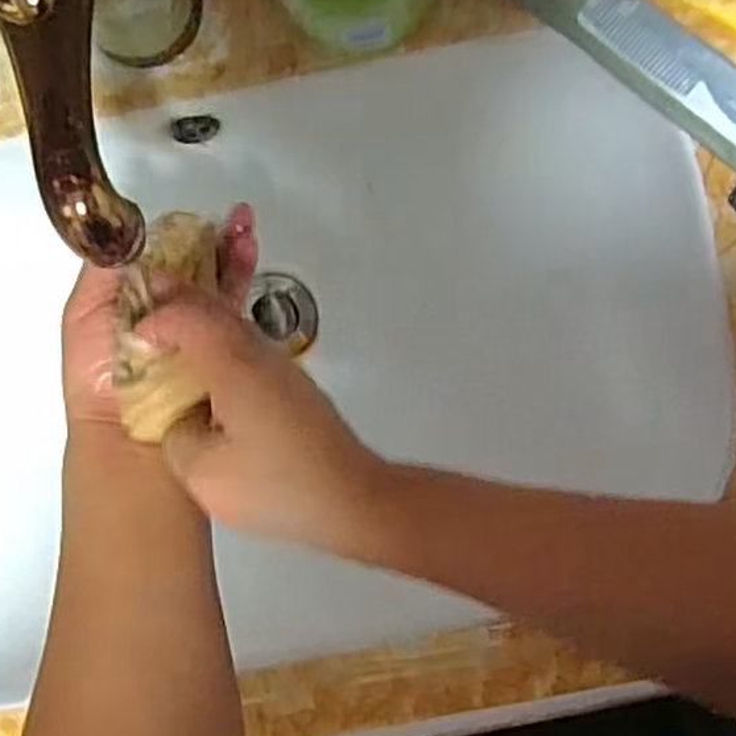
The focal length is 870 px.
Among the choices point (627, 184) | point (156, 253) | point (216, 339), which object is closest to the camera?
point (216, 339)

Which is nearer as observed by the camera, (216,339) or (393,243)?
(216,339)

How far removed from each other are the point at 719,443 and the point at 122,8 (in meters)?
0.383

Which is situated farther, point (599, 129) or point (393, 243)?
point (393, 243)

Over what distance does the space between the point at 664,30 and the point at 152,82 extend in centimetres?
28.1

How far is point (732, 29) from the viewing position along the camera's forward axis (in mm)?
456

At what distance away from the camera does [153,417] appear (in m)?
0.388

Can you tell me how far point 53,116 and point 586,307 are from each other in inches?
12.95

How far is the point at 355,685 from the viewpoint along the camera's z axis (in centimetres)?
49.5

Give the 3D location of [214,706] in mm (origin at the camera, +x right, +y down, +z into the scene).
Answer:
(-62, 139, 359)

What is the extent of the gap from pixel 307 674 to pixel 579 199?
1.076 ft

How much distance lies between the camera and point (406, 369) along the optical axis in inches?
24.66

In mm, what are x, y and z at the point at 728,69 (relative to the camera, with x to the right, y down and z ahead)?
(194, -160, 457)

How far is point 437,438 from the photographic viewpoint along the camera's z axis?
2.037ft

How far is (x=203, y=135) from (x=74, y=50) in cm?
18.9

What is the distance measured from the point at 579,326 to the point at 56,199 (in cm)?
32.8

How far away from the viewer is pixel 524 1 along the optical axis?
471 mm

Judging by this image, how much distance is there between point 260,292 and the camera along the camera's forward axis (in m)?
0.634

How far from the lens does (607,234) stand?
523mm

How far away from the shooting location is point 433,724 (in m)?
0.471

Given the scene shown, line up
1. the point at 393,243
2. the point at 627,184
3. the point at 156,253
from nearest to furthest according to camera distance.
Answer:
the point at 156,253 < the point at 627,184 < the point at 393,243

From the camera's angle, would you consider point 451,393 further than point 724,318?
Yes

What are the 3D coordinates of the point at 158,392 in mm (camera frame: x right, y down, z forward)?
(-89, 11, 388)
